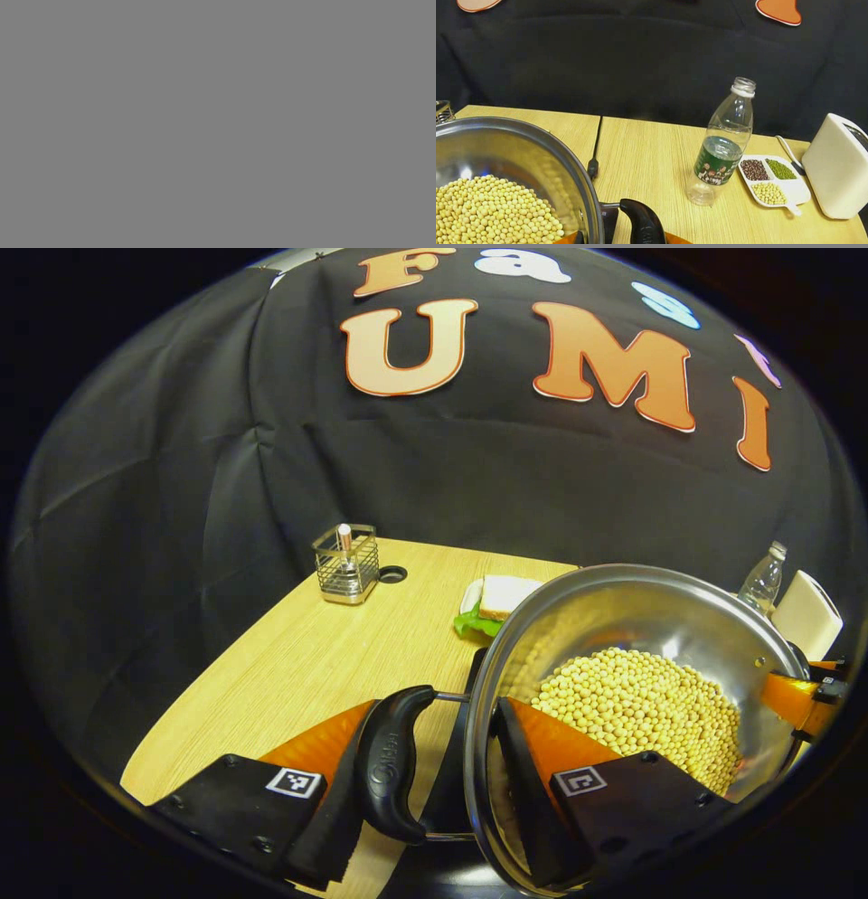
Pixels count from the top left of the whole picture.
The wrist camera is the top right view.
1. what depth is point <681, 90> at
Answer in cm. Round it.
The camera is 60 centimetres from point <681, 90>.
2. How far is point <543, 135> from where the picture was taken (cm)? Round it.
The camera is 16 centimetres from point <543, 135>.
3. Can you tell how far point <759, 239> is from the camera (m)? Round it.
Depth: 0.27 metres.
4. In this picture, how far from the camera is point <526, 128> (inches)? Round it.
About 7 inches from the camera.
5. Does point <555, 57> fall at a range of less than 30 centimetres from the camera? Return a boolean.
false
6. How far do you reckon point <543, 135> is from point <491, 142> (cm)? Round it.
My estimate is 7 centimetres.
